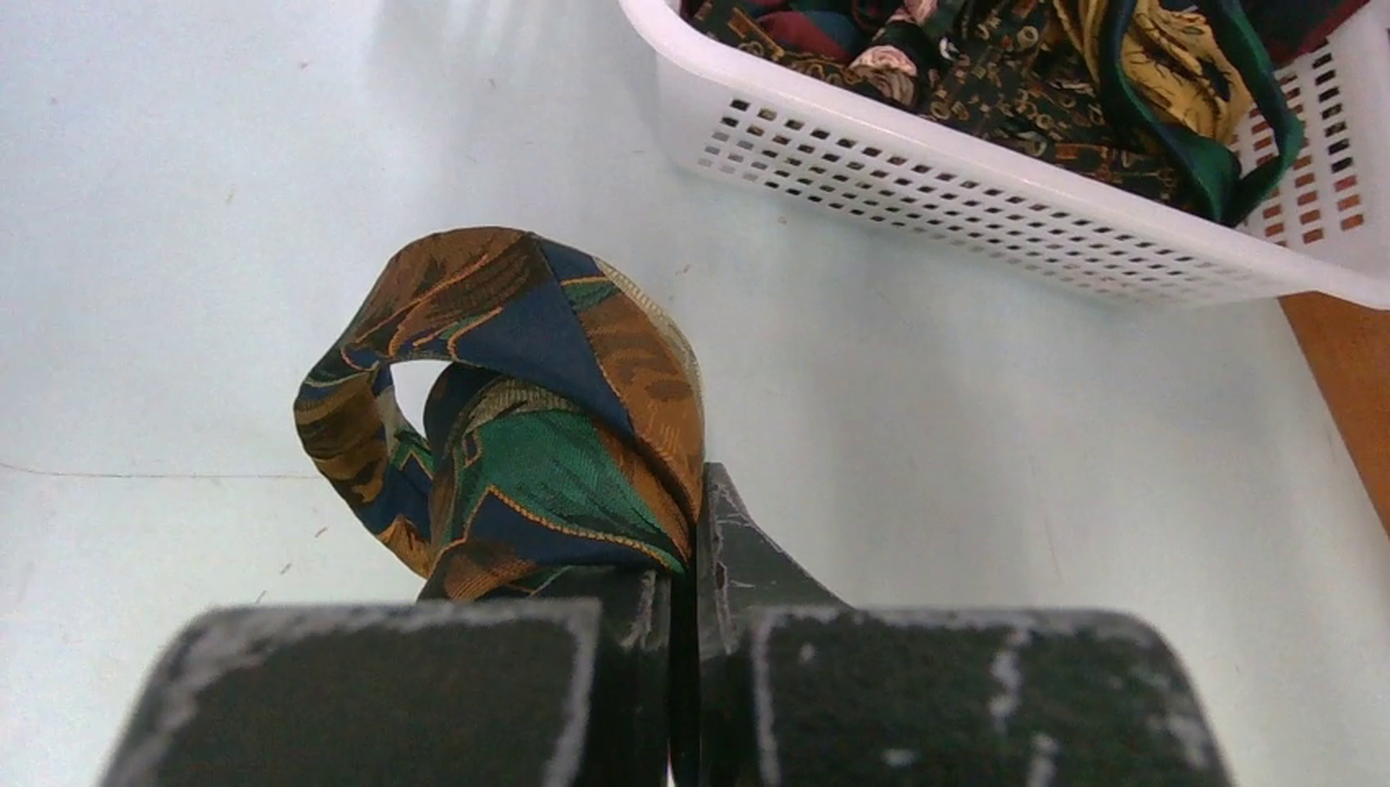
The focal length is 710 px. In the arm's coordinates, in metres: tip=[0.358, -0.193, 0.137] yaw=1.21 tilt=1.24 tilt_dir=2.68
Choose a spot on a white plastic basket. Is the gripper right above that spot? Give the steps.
White plastic basket: pixel (764, 130)
Where the gripper would land: (597, 552)
Gap right in the picture ≈ 0.046 m
Gap up in the picture ≈ 0.150 m
Picture right, in the arm's axes = (cos(yaw), sin(yaw)) = (cos(1.21), sin(1.21)) = (0.353, 0.936)
Picture up, in the arm's axes = (-sin(yaw), cos(yaw)) = (-0.936, 0.353)
Move = gap right × picture right + gap up × picture up = 0.046 × (0.353, 0.936) + 0.150 × (-0.936, 0.353) = (-0.124, 0.096) m
Goal = tip + move = (0.358, -0.193) + (-0.124, 0.096) = (0.234, -0.097) m
Length of the move = √((-0.124)² + 0.096²) = 0.157 m
Lined up (within 0.02 m)? 0.157 ≥ 0.02, so no
